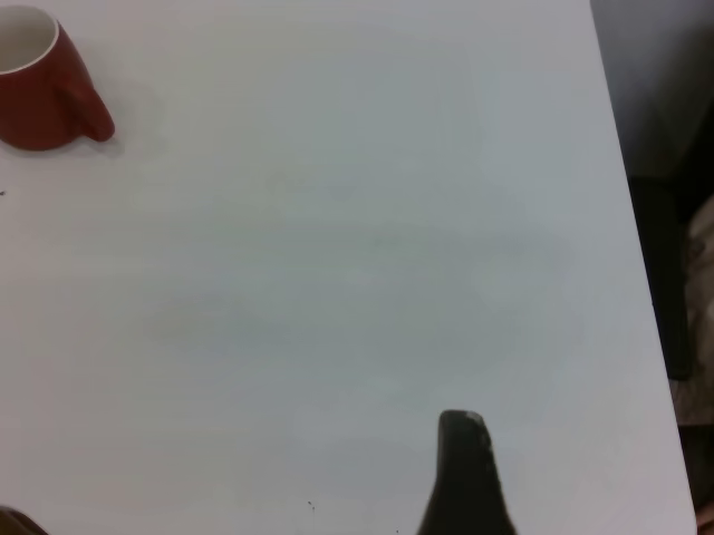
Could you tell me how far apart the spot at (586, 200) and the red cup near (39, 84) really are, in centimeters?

44.0

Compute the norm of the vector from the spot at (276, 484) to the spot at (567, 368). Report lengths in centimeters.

22.3

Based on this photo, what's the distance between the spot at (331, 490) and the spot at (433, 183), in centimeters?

26.6

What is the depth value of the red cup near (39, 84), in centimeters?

51.2

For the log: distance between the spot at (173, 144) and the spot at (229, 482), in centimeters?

29.1

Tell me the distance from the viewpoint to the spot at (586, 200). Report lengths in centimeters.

57.0

